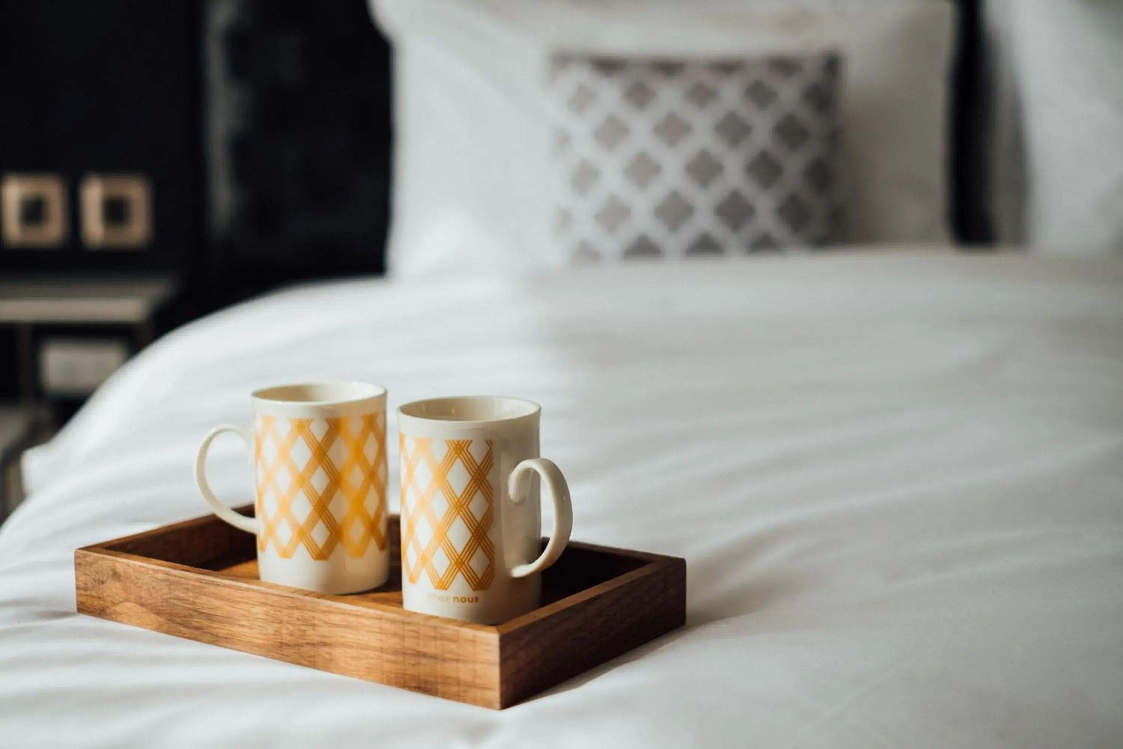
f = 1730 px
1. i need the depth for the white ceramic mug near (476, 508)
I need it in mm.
I'd say 992mm.
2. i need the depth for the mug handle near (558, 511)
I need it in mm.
I'd say 989mm.
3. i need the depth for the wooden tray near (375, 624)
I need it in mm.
I'd say 946mm.
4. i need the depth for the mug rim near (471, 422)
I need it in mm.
I'd say 985mm.
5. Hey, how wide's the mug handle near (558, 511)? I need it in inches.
roughly 1.4in
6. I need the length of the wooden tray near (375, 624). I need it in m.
It's 0.344m long.
